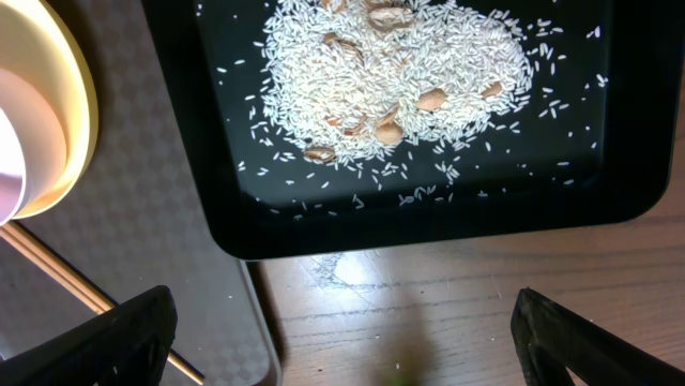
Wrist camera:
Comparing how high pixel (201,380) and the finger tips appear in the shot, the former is lower.
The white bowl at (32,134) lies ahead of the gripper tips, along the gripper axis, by 14.1 cm.
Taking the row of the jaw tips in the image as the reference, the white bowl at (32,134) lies above it.
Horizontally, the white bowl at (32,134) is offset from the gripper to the left.
